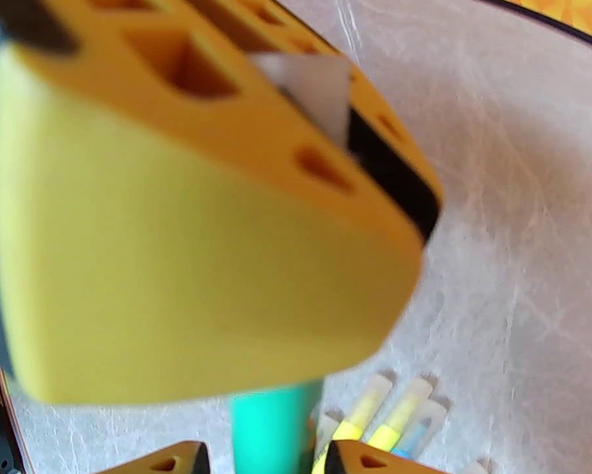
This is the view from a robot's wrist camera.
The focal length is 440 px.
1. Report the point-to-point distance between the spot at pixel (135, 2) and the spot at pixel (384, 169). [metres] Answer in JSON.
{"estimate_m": 0.034}
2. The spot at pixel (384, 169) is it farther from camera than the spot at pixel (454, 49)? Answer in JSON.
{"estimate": false}
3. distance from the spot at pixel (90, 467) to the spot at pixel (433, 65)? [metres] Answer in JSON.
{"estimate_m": 0.489}
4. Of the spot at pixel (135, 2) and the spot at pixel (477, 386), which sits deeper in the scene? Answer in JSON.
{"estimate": "spot at pixel (477, 386)"}
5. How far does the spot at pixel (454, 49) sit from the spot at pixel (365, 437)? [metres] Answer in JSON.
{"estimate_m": 0.388}
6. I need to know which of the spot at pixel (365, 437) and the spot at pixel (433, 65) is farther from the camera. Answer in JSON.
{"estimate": "spot at pixel (433, 65)"}
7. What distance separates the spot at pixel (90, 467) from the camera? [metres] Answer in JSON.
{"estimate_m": 0.284}
